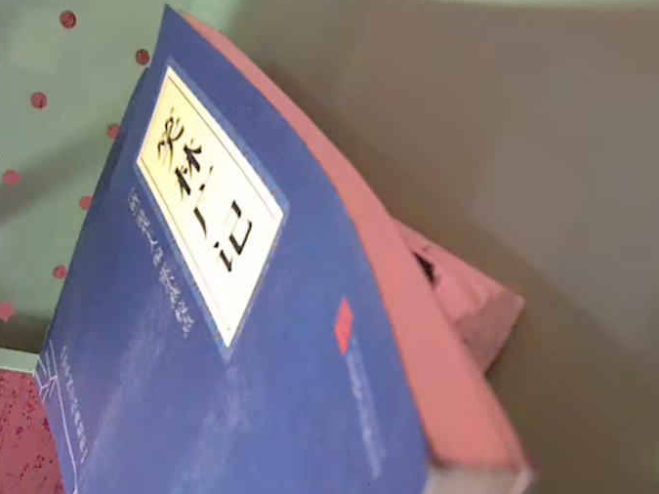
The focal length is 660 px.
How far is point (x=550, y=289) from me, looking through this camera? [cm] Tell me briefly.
Point (x=550, y=289) lies at roughly 12.1 centimeters from the camera.
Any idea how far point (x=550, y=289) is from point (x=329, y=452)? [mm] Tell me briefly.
The vector from point (x=550, y=289) to point (x=329, y=452) has a length of 54 millimeters.
